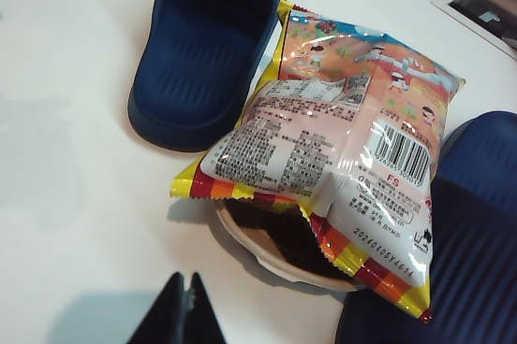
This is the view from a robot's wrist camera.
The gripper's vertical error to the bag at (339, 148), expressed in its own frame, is 42 millimeters down.
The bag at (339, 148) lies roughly 136 millimeters from the fingertips.
